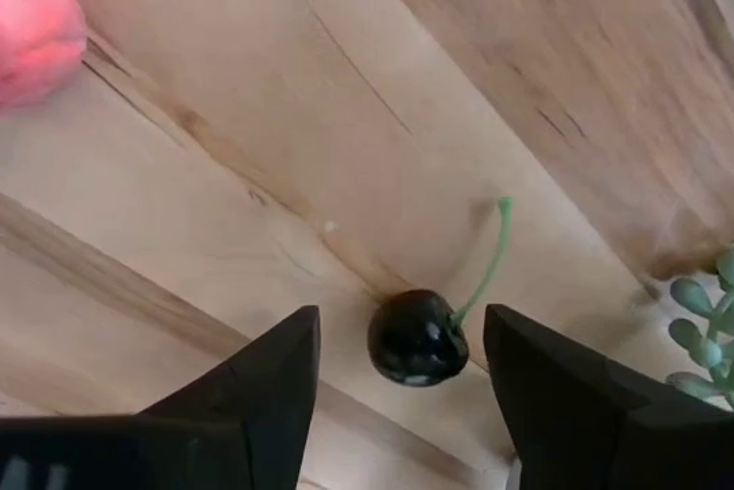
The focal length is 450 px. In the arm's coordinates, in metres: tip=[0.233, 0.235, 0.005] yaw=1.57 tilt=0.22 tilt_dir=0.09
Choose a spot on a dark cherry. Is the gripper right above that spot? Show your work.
Dark cherry: pixel (420, 337)
Spot straight below the gripper: (406, 307)
Error right in the picture ≈ 0.003 m
Error up in the picture ≈ -0.006 m
Picture right, in the arm's axes = (cos(yaw), sin(yaw)) = (cos(1.57), sin(1.57)) = (0.001, 1.000)
Picture up, in the arm's axes = (-sin(yaw), cos(yaw)) = (-1.000, 0.001)
Move = error right * picture right + error up * picture up = 0.003 * (0.001, 1.000) + (-0.006) * (-1.000, 0.001) = (0.006, 0.003) m
Goal = tip + move = (0.233, 0.235) + (0.006, 0.003) = (0.239, 0.238) m
Length of the move = sqrt(0.006^2 + 0.003^2) = 0.007 m
Lined up (within 0.02 m)? 0.007 < 0.02, so yes
